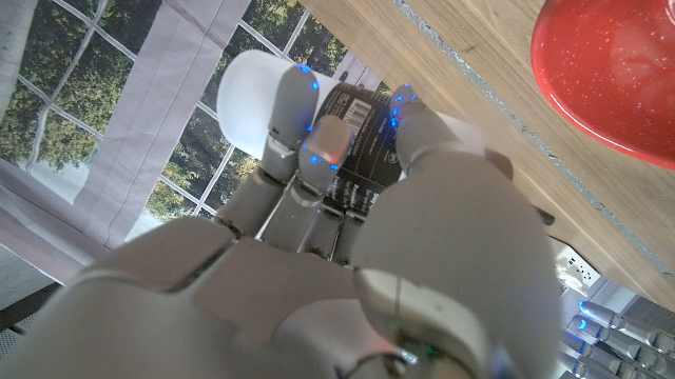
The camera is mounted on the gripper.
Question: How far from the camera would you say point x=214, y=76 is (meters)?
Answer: Approximately 0.549m

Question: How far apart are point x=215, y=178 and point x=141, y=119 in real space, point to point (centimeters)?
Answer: Approximately 20.8cm

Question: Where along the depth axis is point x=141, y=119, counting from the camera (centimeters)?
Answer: Approximately 56.5cm

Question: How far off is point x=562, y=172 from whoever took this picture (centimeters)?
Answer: Approximately 35.7cm

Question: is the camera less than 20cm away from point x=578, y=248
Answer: No

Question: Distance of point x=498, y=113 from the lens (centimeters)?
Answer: Approximately 34.6cm

